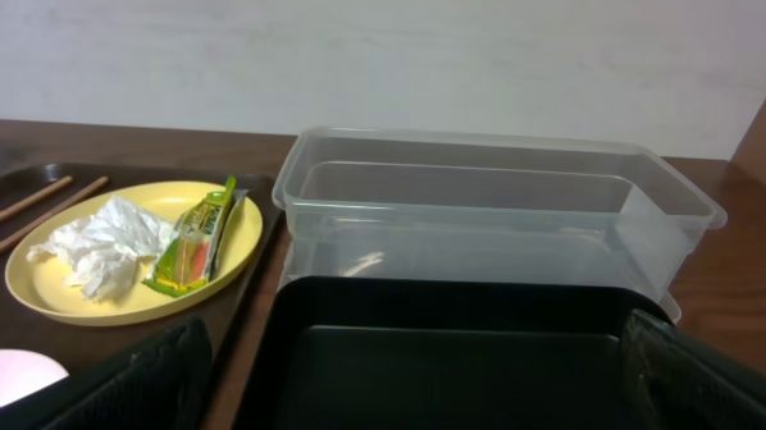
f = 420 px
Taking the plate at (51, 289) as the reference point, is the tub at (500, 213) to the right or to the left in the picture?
right
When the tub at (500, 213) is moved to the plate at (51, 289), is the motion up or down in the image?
down
